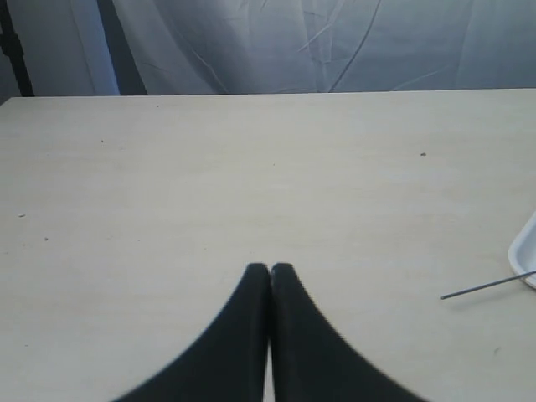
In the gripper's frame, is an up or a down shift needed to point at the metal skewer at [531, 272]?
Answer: down
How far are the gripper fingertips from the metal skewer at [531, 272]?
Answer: about 299 millimetres
